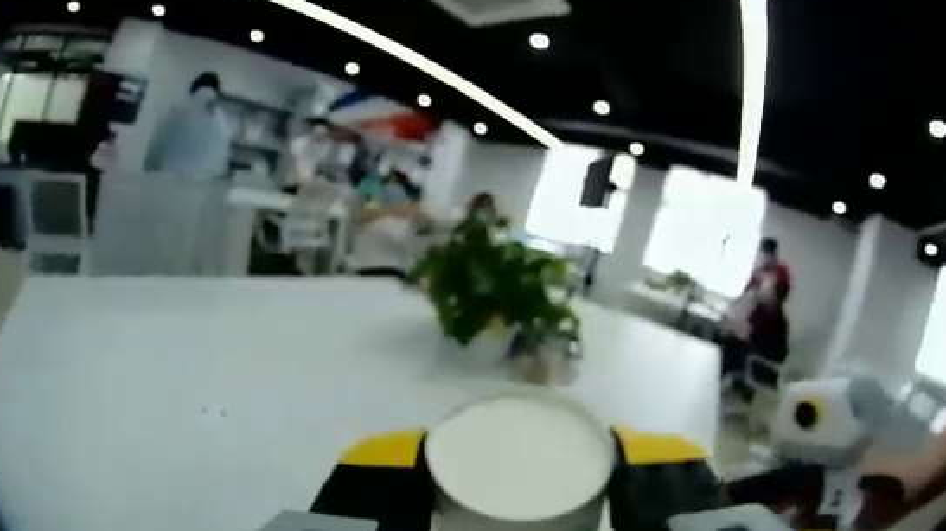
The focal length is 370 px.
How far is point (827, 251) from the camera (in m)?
3.77
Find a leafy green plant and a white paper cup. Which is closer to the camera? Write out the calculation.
Leafy green plant: at (481, 281), depth ~ 69.5 cm
White paper cup: at (519, 464), depth ~ 8.8 cm
Comparison: 8.8 < 69.5
Answer: white paper cup
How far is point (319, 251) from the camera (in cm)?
264.6
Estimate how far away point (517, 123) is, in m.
5.29
